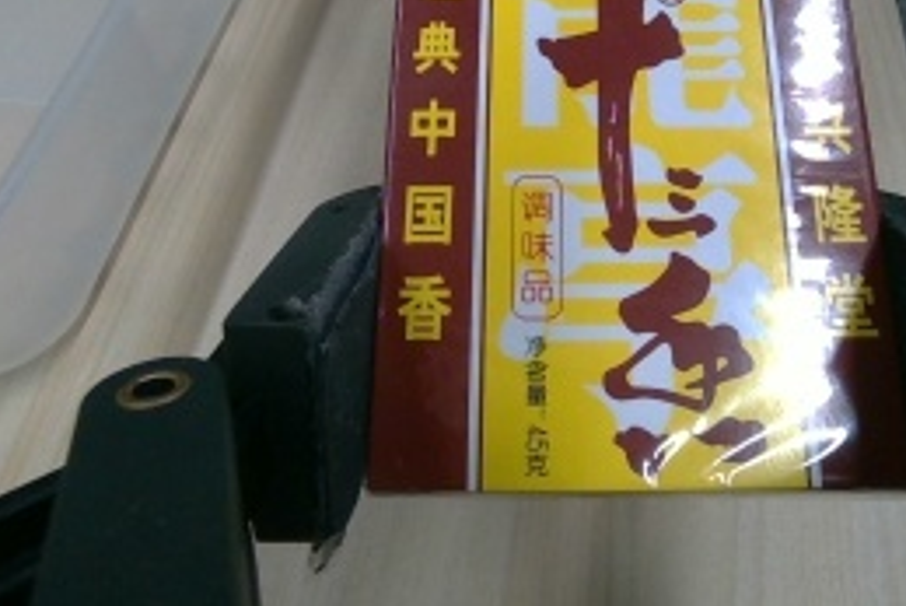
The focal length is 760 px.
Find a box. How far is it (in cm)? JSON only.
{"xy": [634, 341], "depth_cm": 8.5}
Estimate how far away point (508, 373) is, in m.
0.084
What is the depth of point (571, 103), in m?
0.093
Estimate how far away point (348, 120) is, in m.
0.223
